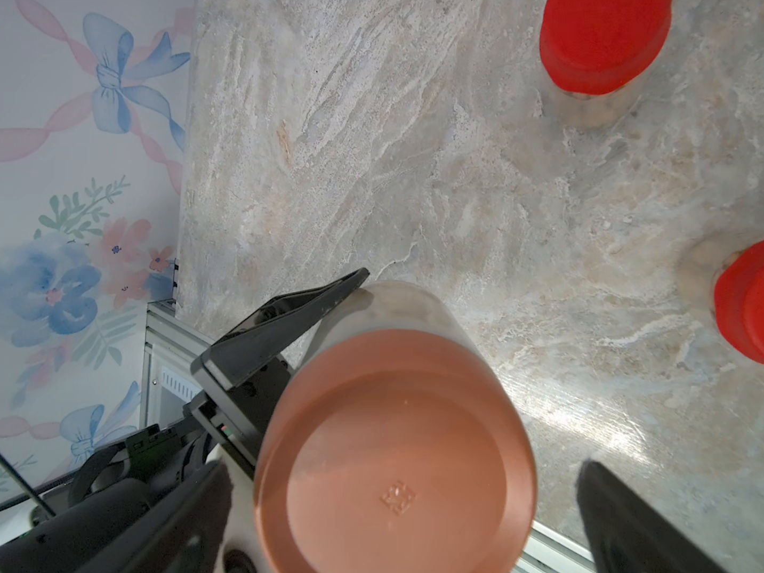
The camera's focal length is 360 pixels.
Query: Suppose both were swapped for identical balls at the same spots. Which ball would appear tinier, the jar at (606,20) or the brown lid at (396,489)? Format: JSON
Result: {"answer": "the jar"}
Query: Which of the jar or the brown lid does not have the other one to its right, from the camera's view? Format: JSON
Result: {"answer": "the jar"}
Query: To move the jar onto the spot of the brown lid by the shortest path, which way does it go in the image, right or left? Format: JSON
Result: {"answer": "left"}
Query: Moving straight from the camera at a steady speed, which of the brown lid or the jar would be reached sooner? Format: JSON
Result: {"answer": "the brown lid"}
